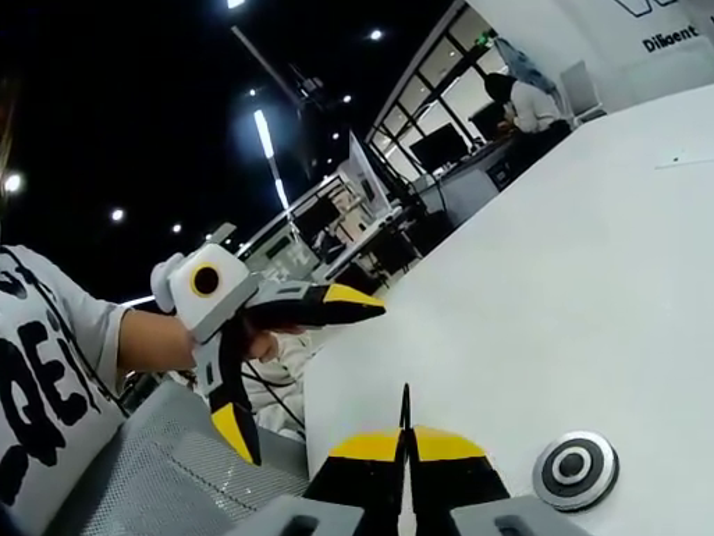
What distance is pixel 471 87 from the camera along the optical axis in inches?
123.05

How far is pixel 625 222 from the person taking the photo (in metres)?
0.218

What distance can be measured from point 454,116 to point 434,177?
1830mm

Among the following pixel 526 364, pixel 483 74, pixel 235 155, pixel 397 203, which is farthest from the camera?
pixel 235 155

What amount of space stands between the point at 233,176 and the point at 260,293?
4126 millimetres

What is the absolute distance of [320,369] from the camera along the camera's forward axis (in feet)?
1.705

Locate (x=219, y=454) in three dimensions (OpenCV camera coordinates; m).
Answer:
(-0.166, 0.204, 0.259)

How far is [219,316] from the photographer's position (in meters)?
0.238

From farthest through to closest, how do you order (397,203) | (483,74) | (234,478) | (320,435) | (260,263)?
(260,263) > (483,74) > (397,203) > (320,435) > (234,478)

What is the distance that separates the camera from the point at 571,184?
1.348 ft

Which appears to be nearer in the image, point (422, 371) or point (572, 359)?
point (572, 359)

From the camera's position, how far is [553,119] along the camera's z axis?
1.545 metres

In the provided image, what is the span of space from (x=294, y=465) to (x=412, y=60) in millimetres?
4425

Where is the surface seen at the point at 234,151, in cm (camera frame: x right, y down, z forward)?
(-161.4, -150.9, 337.6)

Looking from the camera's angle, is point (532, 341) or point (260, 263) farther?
point (260, 263)

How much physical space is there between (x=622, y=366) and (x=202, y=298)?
0.315 metres

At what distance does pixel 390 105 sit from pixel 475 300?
4.877 metres

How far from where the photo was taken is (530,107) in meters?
1.577

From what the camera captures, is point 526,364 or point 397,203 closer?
point 526,364

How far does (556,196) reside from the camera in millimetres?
417

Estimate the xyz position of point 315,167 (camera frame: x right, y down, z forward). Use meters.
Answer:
(-0.155, -0.357, 1.007)

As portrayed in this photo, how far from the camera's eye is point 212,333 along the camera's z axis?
0.236 metres

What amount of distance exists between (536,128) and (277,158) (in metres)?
3.379
